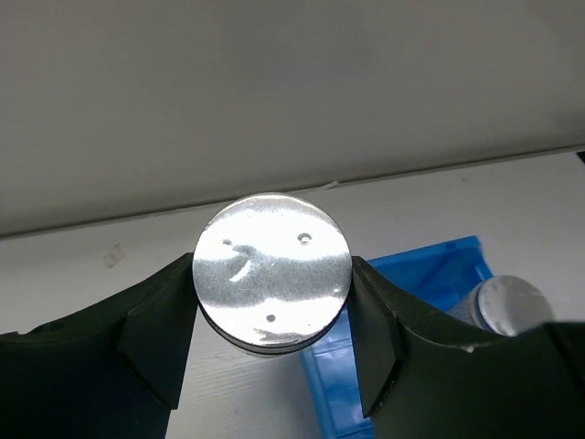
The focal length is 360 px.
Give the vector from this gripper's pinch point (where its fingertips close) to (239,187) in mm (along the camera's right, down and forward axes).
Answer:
(-60, -68, 365)

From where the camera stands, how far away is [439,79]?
415mm

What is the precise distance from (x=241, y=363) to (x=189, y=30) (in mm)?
337

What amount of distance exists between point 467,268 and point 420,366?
395mm

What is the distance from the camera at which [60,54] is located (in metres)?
0.301

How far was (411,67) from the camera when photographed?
15.42 inches

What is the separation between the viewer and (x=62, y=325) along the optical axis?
0.077 m

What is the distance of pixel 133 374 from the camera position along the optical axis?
0.285 ft

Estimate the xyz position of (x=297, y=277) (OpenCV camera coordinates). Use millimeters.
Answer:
(4, 19, 123)

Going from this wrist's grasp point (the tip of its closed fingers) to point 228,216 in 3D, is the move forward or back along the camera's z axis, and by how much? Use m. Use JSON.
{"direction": "back", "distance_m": 0.018}

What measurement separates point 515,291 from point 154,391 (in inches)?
11.37

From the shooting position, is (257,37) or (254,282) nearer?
(254,282)

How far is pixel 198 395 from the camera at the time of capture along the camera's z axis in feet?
1.250

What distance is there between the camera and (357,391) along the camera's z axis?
38.5cm

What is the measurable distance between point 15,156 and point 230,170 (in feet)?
0.783

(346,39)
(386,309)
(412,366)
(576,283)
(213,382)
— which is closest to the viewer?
(412,366)

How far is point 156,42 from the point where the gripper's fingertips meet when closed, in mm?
260

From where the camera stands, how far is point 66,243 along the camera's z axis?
0.469m

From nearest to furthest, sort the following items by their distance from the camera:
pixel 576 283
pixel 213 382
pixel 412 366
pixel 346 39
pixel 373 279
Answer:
pixel 412 366 < pixel 373 279 < pixel 346 39 < pixel 213 382 < pixel 576 283

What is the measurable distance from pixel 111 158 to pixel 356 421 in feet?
1.304

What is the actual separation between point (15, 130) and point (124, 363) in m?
0.380

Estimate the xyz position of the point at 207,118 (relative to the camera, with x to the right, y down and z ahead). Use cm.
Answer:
(-8.7, -11.5, 39.5)

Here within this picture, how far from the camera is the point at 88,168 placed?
42.1 cm

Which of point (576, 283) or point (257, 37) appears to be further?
point (576, 283)

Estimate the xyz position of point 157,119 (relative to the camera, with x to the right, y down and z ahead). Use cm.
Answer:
(-13.6, -11.0, 38.1)

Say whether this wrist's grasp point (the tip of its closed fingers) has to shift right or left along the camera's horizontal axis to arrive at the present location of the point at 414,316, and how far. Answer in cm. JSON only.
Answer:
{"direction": "right", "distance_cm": 3.5}
